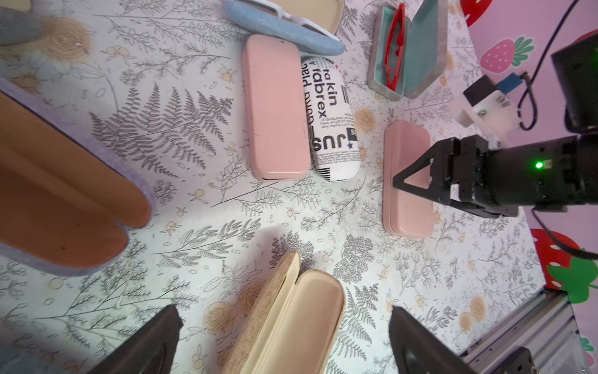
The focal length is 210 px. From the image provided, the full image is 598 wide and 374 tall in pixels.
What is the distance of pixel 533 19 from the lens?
48.3 cm

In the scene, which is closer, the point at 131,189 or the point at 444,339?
the point at 131,189

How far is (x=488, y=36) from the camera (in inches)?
21.49

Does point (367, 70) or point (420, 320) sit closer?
point (420, 320)

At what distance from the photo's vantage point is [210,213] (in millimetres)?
230

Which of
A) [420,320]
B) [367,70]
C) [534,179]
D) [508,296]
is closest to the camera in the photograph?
[534,179]

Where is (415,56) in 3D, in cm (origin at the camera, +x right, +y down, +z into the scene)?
(19.1, -20.1, 36.4)

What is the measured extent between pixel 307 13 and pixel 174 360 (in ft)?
1.397

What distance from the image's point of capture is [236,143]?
25.4cm

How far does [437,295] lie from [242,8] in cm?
45.2

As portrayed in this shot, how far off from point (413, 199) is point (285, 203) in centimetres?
18.9

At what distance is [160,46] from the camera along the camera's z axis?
0.239 metres

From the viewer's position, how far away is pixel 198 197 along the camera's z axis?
22.8 centimetres

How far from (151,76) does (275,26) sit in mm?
148

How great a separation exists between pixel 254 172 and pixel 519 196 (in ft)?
0.857

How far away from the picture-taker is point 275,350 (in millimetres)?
232

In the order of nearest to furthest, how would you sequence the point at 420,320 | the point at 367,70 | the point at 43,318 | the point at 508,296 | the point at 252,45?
the point at 43,318 < the point at 252,45 < the point at 420,320 < the point at 367,70 < the point at 508,296

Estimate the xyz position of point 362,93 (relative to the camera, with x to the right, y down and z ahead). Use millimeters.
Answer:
(100, -139, 349)

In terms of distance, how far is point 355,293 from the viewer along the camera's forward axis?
0.283m

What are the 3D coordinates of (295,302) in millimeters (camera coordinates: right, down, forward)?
(-5, 127, 248)

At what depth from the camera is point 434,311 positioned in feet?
1.081

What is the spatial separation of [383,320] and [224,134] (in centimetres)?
30.9
